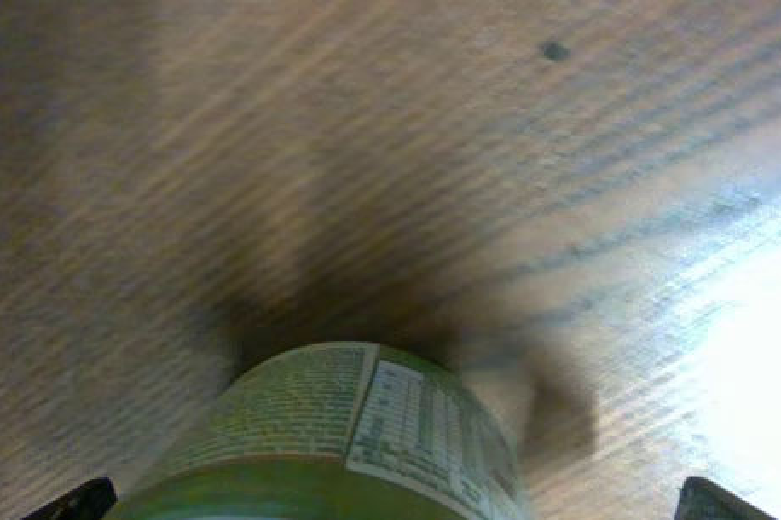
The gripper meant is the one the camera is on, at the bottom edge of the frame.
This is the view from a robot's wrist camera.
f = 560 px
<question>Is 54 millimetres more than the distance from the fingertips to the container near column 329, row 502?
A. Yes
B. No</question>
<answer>A. Yes</answer>
